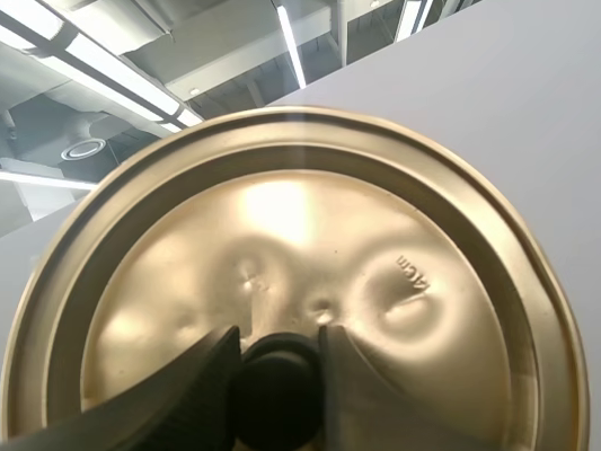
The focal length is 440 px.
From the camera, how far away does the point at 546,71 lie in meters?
0.214

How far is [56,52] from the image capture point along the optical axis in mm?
505

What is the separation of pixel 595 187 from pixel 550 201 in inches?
0.87

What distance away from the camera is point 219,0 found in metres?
0.536

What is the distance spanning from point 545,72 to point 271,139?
16.0 centimetres

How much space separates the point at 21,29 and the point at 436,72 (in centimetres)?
45.7

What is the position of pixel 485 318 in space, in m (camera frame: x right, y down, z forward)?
(0.057, 0.029, 0.130)

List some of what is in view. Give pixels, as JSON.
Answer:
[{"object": "golden lid", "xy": [298, 226]}]

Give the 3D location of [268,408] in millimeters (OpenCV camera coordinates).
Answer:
(-8, 47, 112)

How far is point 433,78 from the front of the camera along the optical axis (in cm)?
22.1

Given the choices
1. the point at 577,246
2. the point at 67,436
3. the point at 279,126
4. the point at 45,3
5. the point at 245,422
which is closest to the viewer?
the point at 67,436

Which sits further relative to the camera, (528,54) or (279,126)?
(528,54)

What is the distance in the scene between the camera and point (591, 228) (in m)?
0.195

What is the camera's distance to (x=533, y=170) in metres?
0.205

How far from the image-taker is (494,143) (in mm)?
211

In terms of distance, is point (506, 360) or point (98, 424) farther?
point (506, 360)

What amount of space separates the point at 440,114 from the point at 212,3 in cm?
42.3

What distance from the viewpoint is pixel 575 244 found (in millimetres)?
195
